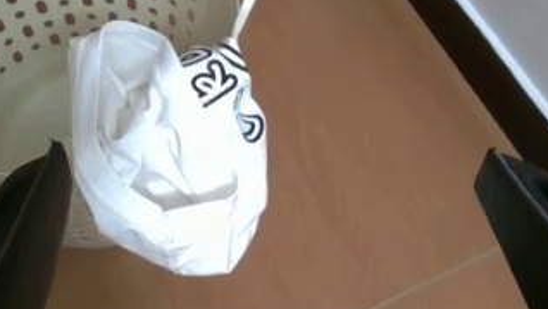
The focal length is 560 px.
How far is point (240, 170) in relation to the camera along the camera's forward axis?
50.4cm

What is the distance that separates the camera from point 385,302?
2.453 feet

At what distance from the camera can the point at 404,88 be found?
919mm

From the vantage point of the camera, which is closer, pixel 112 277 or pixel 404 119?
pixel 112 277

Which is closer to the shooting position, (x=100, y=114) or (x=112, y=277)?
(x=100, y=114)

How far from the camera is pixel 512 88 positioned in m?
0.891

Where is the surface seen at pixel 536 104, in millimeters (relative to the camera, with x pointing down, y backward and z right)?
(-71, -853, 382)

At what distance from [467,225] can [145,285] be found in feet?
1.510

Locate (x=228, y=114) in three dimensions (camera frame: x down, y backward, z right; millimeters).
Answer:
(-33, -480, -40)

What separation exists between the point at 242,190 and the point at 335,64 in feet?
1.556

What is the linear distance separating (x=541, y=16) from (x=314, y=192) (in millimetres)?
394

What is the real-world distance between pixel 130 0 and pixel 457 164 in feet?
1.752

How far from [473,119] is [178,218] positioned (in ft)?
1.886

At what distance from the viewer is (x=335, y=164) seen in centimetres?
84.4

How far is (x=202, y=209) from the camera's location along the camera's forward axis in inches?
19.74

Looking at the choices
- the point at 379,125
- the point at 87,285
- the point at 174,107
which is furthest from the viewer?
the point at 379,125

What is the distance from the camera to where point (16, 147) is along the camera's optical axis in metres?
0.827

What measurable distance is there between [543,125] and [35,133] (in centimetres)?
76.0

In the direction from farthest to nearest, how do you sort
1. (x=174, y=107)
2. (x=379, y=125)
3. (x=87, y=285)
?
(x=379, y=125)
(x=87, y=285)
(x=174, y=107)

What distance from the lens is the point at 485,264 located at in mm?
782

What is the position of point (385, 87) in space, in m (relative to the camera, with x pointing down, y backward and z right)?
(-0.105, -0.919, 0.175)

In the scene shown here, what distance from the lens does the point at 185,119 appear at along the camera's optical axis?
0.468 m

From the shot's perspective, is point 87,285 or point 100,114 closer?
point 100,114
